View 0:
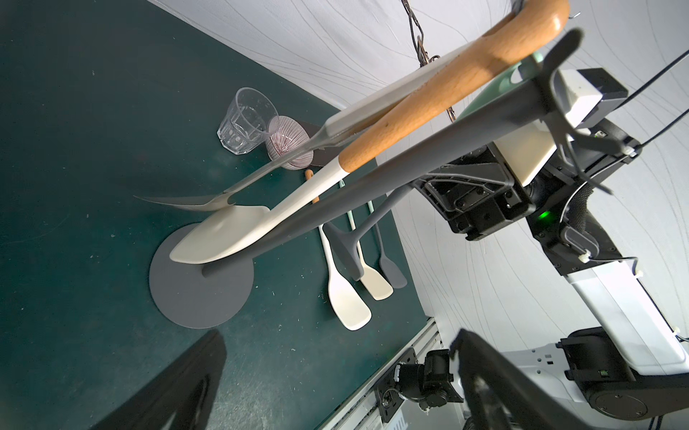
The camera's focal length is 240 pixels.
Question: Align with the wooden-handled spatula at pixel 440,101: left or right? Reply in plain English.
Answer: Relative to the end effector, the wooden-handled spatula at pixel 440,101 falls on the right.

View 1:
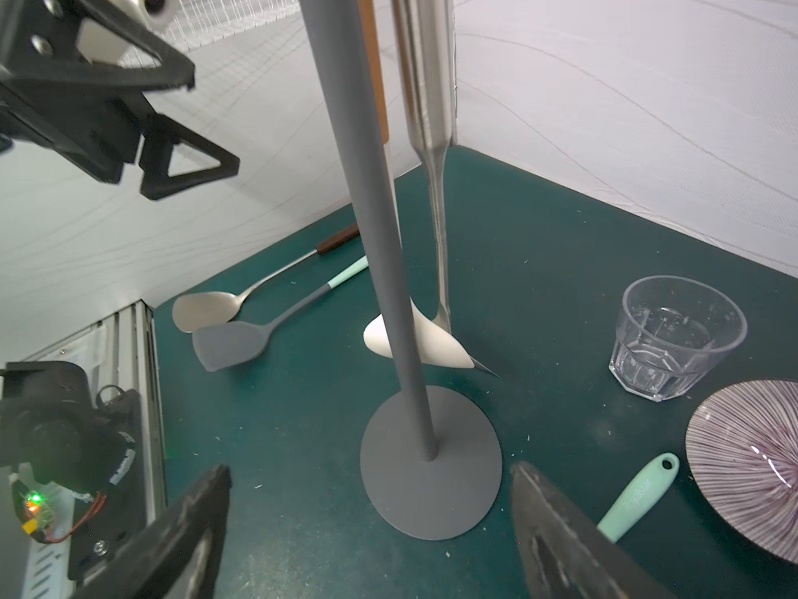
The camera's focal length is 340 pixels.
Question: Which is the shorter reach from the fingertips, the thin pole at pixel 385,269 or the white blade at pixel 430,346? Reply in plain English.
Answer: Comparing the thin pole at pixel 385,269 with the white blade at pixel 430,346, the fingertips are nearer to the thin pole.

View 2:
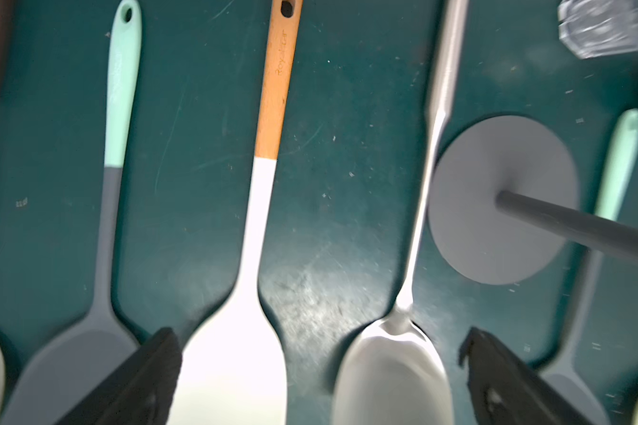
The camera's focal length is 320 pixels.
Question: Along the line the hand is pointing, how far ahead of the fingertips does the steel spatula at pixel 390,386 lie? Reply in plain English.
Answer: To be level with the steel spatula at pixel 390,386, the gripper must still advance 10.9 cm.

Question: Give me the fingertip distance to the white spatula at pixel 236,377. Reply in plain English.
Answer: The gap from the gripper tips to the white spatula at pixel 236,377 is around 20.8 cm.

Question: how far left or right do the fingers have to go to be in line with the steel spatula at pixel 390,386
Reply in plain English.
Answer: In the left-right direction, the steel spatula at pixel 390,386 is displaced from the claw by 6.0 cm to the right.

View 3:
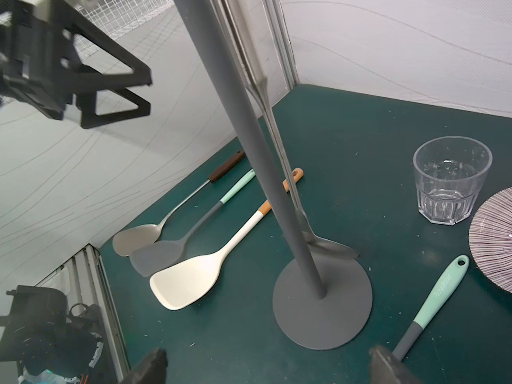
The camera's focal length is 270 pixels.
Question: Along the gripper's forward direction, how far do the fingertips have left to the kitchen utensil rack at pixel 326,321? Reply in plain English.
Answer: The forward distance from the fingertips along the approach axis to the kitchen utensil rack at pixel 326,321 is 19.5 cm.

